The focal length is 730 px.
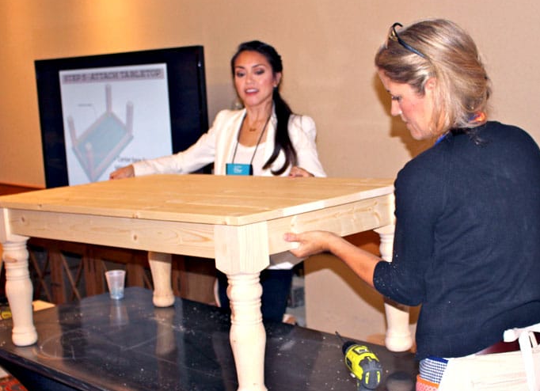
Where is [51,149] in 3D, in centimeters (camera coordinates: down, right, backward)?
(-31, -147, -492)

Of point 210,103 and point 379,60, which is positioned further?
point 210,103

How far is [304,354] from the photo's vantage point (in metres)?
2.25

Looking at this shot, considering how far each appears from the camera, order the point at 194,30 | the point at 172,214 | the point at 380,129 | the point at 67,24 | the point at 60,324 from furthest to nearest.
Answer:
the point at 67,24 > the point at 194,30 > the point at 380,129 > the point at 60,324 > the point at 172,214

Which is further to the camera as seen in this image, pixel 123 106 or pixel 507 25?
pixel 123 106

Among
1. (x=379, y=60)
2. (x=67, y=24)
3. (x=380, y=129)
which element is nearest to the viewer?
(x=379, y=60)

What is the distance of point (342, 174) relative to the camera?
359 cm

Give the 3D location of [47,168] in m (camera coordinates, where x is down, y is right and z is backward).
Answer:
(-0.18, -1.51, -4.97)

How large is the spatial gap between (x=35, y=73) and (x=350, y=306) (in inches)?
115

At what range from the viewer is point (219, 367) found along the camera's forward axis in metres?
2.20

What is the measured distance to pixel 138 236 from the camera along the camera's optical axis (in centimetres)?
197

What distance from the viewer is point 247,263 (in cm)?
168

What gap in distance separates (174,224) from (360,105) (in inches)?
71.6

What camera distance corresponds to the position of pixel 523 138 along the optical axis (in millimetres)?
1477

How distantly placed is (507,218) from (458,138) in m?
0.18

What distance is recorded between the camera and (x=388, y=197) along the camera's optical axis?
2.16 m

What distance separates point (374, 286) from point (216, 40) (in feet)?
9.08

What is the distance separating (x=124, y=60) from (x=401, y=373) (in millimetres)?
2827

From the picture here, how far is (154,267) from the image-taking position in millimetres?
2927

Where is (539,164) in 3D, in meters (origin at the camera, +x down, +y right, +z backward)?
(-0.06, 0.55, -1.47)

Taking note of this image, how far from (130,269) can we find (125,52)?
1.44 meters

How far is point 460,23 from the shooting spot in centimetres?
301

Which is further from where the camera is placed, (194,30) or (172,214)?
(194,30)
